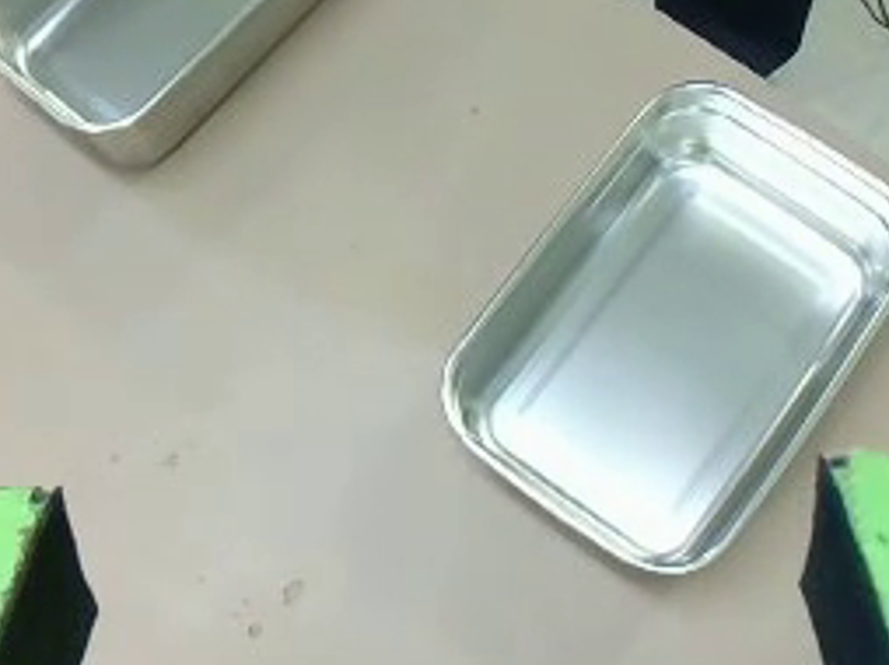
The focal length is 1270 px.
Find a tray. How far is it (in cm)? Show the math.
Location: (652, 365)
Edges: (552, 228), (815, 420)
Apparent span = sqrt((815 - 552)**2 + (420 - 228)**2) = 326 px
Physical span ~ 13.7 cm
Distance from the camera = focal length * physical span / apparent span = 1270 * 13.7 / 326 = 53.4 cm
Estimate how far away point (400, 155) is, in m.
0.574
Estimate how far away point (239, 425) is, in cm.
53.1
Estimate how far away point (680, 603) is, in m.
0.485
